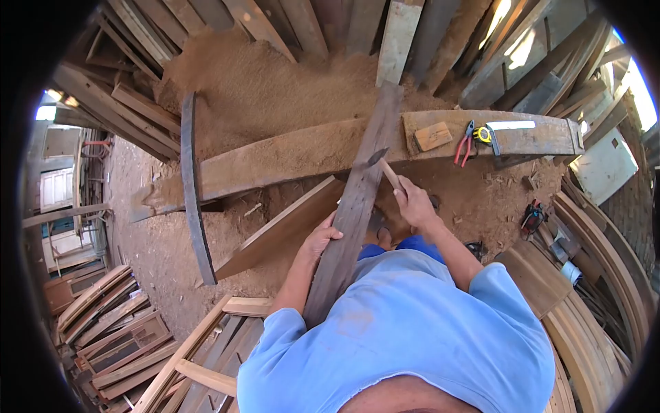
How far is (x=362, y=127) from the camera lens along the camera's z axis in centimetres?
69.3

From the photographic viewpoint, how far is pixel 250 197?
55.85 inches

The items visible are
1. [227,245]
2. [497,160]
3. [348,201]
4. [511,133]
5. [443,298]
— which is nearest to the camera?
[443,298]

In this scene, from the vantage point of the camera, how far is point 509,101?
948 millimetres

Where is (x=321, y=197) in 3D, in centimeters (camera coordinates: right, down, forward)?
(-10.2, -7.3, 88.8)

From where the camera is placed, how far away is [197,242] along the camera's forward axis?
2.544ft

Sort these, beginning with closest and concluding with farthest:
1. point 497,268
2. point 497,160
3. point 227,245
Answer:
point 497,268 < point 497,160 < point 227,245

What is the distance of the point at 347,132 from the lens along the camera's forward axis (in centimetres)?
69.4

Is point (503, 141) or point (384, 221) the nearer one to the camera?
point (503, 141)

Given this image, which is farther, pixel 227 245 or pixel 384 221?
pixel 227 245

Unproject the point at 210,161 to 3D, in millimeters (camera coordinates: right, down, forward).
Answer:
(-598, -235, 778)

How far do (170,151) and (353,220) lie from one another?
1889mm

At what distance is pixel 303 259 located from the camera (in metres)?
0.497

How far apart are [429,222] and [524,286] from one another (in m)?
1.207

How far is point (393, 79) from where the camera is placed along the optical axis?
92.3 cm

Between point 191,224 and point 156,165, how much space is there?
5.653ft

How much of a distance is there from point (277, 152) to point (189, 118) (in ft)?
1.803

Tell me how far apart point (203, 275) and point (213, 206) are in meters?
0.750

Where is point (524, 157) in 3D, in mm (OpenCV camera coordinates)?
(974, -313, 814)

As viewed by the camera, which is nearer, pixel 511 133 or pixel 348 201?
pixel 348 201

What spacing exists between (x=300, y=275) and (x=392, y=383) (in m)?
0.353

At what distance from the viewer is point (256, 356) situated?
230 mm

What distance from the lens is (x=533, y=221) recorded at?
1.093m
